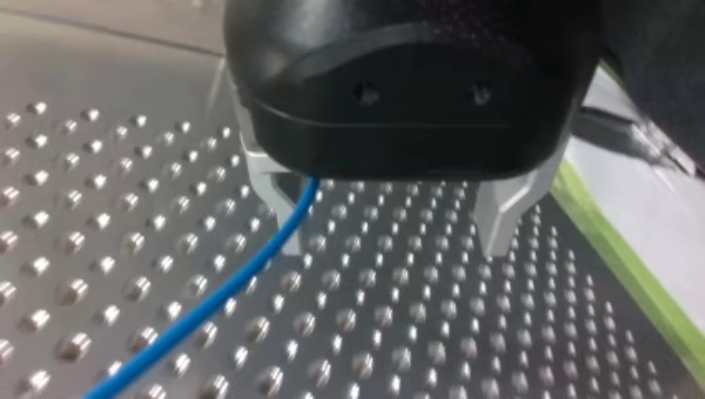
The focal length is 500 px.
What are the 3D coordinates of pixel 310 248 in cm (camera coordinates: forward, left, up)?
(23.0, 2.2, -1.5)

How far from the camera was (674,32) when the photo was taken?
68.0 centimetres

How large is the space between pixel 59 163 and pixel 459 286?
19.0cm

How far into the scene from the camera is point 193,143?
0.787ft

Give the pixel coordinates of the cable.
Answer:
[223,291]

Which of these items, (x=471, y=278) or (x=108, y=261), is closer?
(x=108, y=261)

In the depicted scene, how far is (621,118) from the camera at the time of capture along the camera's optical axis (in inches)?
25.34

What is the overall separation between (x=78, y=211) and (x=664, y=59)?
2.370ft

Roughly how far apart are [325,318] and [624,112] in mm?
604

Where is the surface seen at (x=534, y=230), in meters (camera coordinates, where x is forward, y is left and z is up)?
(0.336, -0.117, -0.010)

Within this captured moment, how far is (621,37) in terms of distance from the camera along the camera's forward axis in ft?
2.626

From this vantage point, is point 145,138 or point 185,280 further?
point 145,138

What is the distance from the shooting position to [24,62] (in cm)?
22.4

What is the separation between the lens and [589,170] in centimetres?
45.6

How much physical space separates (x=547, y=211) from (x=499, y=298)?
0.118 meters

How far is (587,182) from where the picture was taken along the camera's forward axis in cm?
43.4

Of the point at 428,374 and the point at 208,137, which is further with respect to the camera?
the point at 208,137

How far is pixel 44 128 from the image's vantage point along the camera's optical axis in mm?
206
